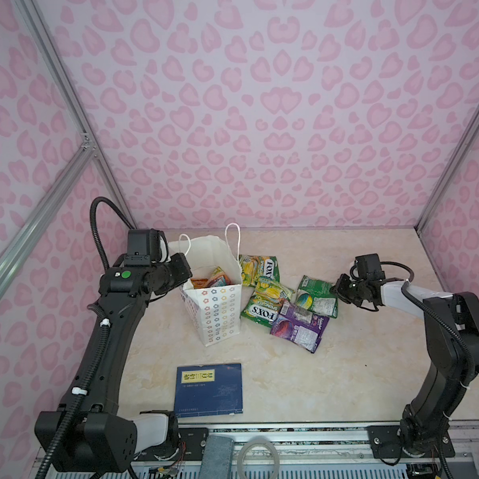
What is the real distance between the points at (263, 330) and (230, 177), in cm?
54.9
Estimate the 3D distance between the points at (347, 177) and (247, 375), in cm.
75.7
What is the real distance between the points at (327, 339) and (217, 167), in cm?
68.2
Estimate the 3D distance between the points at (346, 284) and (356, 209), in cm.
42.5
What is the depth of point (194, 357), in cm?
89.6
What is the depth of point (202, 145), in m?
0.988
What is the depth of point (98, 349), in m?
0.433
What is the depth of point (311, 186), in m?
1.113
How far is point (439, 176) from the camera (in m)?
1.089
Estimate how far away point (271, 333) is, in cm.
90.9
